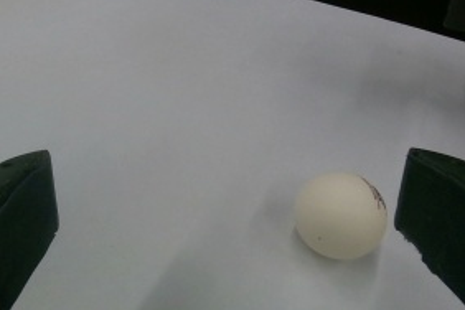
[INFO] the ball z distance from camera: 0.15 m
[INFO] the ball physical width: 0.04 m
